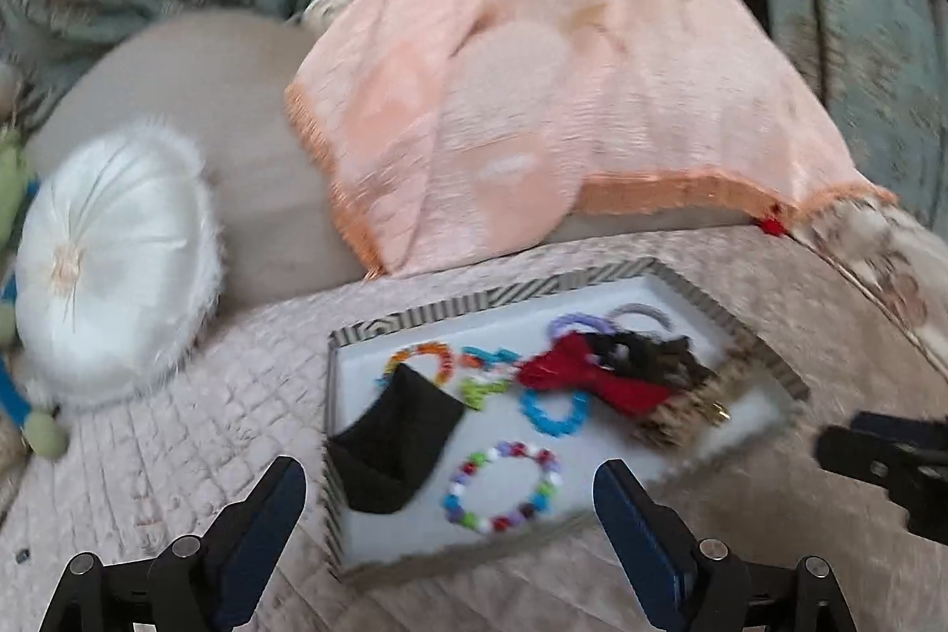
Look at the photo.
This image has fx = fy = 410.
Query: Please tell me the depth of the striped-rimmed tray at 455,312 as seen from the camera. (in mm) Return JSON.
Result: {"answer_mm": 366}
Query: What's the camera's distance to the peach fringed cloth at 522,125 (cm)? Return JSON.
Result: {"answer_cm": 42.3}
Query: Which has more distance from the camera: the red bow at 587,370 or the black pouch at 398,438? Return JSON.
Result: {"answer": "red bow"}
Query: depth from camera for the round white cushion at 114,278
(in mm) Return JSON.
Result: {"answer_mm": 349}
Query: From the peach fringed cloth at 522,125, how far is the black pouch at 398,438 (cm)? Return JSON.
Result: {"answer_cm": 39.2}
